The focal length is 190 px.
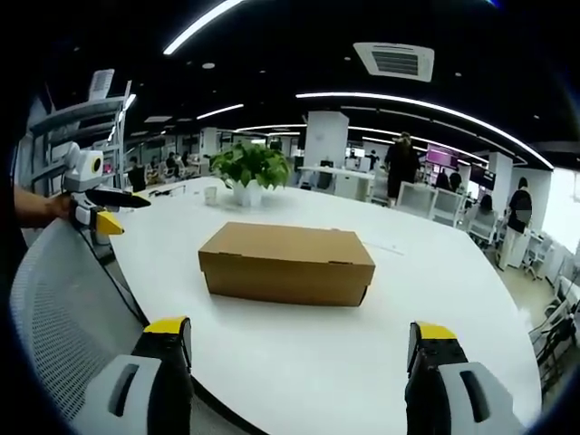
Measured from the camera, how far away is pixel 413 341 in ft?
0.27

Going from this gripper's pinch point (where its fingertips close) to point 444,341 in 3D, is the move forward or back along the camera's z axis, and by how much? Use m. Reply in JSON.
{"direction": "back", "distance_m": 0.062}

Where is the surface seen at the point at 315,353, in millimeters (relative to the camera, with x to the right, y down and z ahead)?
(25, 173, 235)

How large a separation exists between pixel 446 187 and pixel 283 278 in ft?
9.74

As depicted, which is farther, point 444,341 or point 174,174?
point 174,174

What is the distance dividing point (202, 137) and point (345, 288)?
674.8 cm

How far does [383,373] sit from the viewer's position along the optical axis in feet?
0.64

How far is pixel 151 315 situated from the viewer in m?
0.24

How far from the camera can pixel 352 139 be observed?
5477 mm

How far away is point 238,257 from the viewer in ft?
0.95

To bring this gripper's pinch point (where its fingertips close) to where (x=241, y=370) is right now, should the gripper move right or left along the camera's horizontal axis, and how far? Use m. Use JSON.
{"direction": "left", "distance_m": 0.087}

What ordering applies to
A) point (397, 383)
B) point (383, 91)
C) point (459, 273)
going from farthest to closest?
point (383, 91) > point (459, 273) > point (397, 383)

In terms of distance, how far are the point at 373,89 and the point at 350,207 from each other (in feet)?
12.21

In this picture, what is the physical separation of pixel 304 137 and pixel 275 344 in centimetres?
611.8

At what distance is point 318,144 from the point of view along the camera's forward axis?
5.38 m

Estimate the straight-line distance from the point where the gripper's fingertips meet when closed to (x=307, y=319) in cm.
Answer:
19.3

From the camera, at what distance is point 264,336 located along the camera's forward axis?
0.26 meters

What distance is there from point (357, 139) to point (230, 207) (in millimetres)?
5855

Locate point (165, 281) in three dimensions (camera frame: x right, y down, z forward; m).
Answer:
(-0.289, 0.106, 0.335)

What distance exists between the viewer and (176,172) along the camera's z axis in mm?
4644

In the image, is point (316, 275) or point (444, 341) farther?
point (316, 275)

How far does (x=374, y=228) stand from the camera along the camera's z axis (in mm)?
733

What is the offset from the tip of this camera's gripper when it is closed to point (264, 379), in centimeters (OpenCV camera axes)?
(-5.5, 13.2, 6.2)

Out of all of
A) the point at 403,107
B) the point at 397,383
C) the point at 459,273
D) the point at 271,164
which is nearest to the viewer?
the point at 397,383

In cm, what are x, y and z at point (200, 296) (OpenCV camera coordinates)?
(-18.6, 12.2, 31.6)

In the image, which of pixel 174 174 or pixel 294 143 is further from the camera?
pixel 294 143

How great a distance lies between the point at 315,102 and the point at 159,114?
477.0cm
